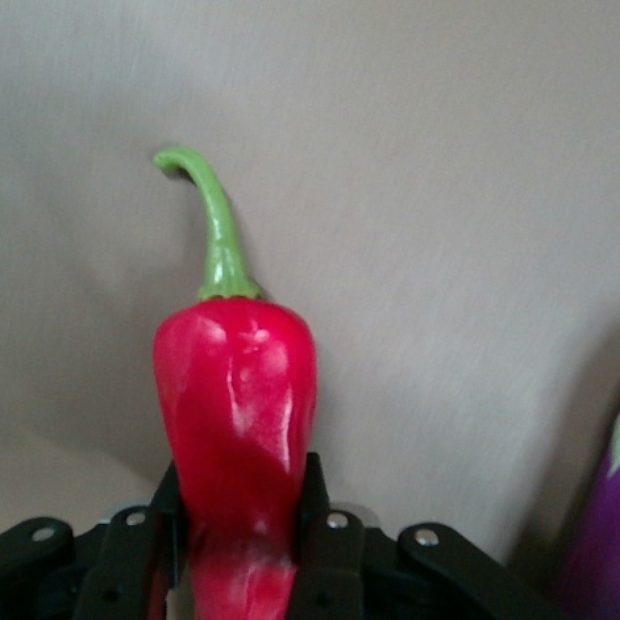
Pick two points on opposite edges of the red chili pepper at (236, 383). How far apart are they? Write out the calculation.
True size ≈ 3.9 cm
Edge pixels: (157, 383), (317, 383)
Size in the image = 317 - 157 = 160 px
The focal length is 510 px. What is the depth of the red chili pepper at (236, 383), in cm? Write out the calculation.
Distance = focal length · true size / size in the image = 510 · 3.9 / 160 = 12.4 cm
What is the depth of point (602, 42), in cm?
14.9
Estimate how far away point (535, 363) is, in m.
0.161
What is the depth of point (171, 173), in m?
0.149
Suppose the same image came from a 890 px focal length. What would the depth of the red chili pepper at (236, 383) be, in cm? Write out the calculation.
Distance = focal length · true size / size in the image = 890 · 3.9 / 160 = 21.7 cm
